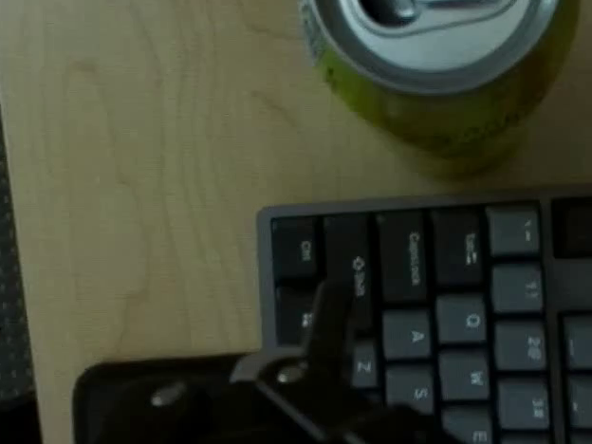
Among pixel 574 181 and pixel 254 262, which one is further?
pixel 254 262

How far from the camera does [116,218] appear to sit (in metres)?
0.290

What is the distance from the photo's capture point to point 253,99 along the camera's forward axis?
27.6 cm

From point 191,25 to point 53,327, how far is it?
0.132m

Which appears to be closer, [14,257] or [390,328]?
[390,328]

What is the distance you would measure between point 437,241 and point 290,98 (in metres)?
0.085

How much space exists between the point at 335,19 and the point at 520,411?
139mm

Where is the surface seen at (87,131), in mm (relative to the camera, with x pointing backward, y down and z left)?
(-294, -36, 80)

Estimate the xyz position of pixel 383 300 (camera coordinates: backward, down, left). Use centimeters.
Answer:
(-23.3, 2.6, -3.0)

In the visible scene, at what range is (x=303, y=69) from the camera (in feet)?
0.887

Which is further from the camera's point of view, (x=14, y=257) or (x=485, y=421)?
(x=14, y=257)

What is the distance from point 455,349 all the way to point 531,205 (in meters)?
0.054

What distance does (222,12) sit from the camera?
0.915ft

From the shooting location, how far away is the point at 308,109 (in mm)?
270

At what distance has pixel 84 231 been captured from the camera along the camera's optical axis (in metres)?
0.294

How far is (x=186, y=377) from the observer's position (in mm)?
278

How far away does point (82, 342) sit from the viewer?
0.294 metres

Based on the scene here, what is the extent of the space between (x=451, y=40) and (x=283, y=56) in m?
0.137

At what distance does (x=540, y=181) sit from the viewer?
248 millimetres

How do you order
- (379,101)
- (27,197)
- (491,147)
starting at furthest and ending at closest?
(27,197) → (491,147) → (379,101)

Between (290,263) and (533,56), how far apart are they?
0.413 feet

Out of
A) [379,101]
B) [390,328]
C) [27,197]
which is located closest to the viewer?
[379,101]

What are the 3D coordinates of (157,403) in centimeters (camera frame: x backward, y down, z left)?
(-10.8, 2.7, 2.0)
